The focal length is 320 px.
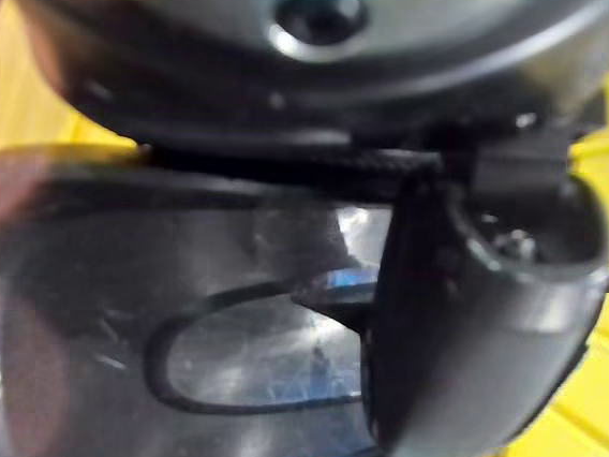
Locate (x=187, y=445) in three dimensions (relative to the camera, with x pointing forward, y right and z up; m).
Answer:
(0.115, -0.042, -0.078)

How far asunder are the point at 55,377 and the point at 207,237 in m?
0.061

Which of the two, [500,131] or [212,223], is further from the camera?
[212,223]

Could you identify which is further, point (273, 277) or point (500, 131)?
point (273, 277)

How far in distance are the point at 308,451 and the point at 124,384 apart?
7.1 centimetres

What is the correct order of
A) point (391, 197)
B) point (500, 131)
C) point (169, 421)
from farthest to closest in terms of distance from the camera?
point (169, 421)
point (391, 197)
point (500, 131)

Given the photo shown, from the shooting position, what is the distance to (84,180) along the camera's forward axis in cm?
7.2

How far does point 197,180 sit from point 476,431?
3.17 inches

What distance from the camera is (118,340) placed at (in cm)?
10.1

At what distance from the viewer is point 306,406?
11.8 cm

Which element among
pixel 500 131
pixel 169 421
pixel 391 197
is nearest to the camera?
pixel 500 131

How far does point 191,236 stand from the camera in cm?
9.4

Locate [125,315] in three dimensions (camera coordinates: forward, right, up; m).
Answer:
(0.098, -0.053, -0.026)

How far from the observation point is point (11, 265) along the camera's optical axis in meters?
0.081

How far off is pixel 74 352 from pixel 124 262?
0.033m

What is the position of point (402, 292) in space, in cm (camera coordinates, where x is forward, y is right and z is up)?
(5.9, 1.9, -1.2)

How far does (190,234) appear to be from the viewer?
94 millimetres

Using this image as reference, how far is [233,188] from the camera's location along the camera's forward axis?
3.11 inches

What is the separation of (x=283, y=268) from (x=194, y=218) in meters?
0.032

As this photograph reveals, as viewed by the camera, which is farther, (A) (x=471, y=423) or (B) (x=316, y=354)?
(B) (x=316, y=354)

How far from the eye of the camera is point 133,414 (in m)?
0.108

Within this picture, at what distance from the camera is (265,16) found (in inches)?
1.78

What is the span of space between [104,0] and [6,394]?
4.17 inches
